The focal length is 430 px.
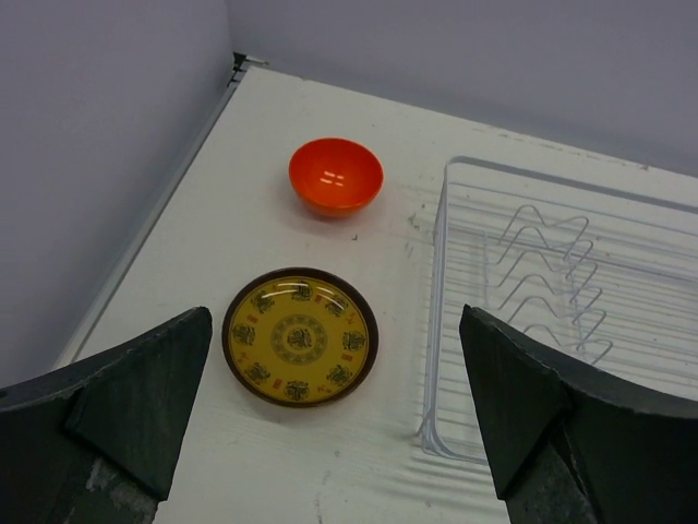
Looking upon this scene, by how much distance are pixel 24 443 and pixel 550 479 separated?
0.311ft

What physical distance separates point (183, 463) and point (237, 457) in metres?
0.046

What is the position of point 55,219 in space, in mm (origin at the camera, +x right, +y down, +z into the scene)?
(-284, -43, 398)

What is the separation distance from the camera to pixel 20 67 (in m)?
0.323

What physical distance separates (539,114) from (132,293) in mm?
641

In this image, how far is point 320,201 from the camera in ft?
1.720

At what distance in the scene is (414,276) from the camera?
0.507 m

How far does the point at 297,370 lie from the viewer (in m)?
0.405

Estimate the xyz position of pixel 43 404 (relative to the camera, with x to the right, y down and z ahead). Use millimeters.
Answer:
(-53, 24, 72)

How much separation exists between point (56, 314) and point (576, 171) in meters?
0.705

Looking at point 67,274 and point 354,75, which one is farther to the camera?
point 354,75

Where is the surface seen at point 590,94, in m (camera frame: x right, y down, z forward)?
(0.355, -0.258, 0.636)

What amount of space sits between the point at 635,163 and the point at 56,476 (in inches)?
31.78

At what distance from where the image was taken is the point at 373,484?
0.383 meters

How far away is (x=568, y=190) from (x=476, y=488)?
440mm

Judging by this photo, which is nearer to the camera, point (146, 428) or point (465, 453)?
point (146, 428)

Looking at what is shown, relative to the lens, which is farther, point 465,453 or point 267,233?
point 267,233

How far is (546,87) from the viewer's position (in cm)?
64.2

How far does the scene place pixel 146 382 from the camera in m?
0.106

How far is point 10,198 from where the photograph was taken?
0.342 meters

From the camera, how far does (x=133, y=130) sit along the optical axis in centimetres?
48.6

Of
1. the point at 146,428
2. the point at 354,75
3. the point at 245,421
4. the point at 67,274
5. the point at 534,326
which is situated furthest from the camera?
the point at 354,75

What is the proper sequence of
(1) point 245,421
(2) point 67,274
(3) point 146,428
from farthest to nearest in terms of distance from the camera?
(2) point 67,274 > (1) point 245,421 > (3) point 146,428
